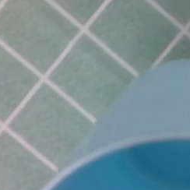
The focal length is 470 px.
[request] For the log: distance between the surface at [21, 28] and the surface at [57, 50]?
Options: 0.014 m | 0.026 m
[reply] 0.026 m
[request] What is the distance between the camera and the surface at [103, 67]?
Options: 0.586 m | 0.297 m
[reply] 0.297 m
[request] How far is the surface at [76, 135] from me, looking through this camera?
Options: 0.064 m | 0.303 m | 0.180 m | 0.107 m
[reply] 0.303 m
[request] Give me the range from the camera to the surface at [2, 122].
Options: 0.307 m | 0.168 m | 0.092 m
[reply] 0.307 m
